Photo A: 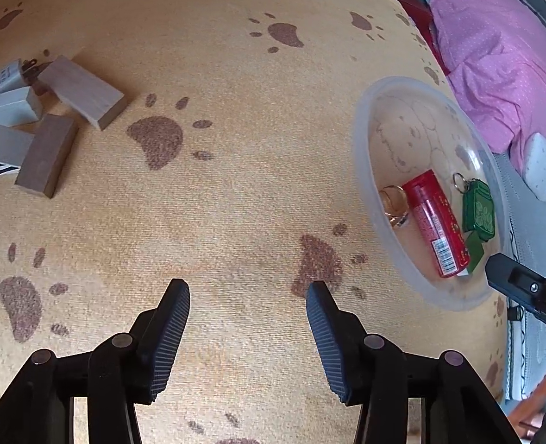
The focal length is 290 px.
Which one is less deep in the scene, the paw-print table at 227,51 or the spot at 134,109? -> spot at 134,109
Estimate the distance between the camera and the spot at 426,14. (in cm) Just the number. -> 91.7
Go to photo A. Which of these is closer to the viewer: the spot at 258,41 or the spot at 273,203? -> spot at 273,203
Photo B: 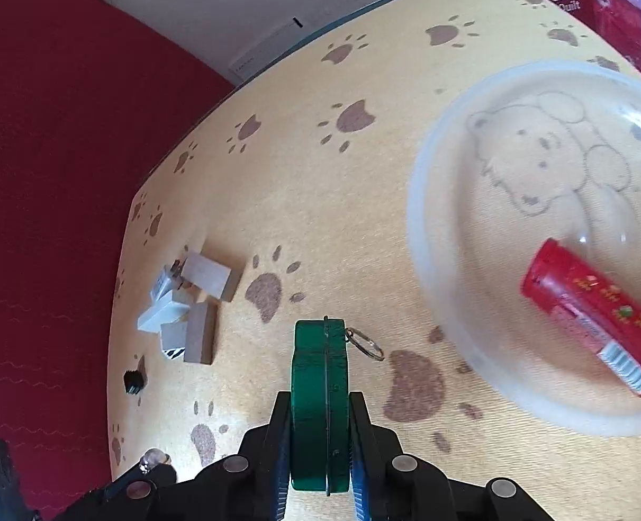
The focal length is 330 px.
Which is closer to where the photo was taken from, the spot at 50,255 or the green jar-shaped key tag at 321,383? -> green jar-shaped key tag at 321,383
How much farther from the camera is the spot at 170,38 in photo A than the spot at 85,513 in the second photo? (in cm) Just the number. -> 17.0
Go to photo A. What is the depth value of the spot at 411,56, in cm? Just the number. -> 32.2
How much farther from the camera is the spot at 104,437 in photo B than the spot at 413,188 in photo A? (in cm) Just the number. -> 18.2
